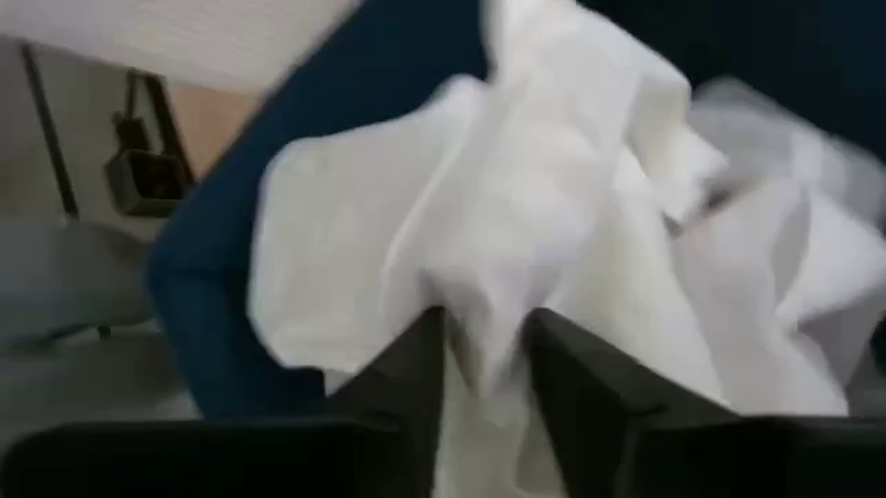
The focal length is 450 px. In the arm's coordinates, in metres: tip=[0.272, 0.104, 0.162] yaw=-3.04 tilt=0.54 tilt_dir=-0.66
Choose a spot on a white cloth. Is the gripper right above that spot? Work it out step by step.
White cloth: pixel (483, 352)
Spot straight below the gripper: (491, 327)
Gap right in the picture ≈ -0.001 m
Gap up in the picture ≈ -0.005 m
Picture right, in the arm's axes = (cos(yaw), sin(yaw)) = (cos(-3.04), sin(-3.04)) = (-0.995, -0.101)
Picture up, in the arm's axes = (-sin(yaw), cos(yaw)) = (0.101, -0.995)
Move = gap right × picture right + gap up × picture up = -0.001 × (-0.995, -0.101) + (-0.005) × (0.101, -0.995) = (0.000, 0.005) m
Goal = tip + move = (0.272, 0.104) + (0.000, 0.005) = (0.272, 0.109) m
Length of the move = √(0.000² + 0.005²) = 0.005 m
Lined up (within 0.02 m)? 0.005 < 0.02, so yes
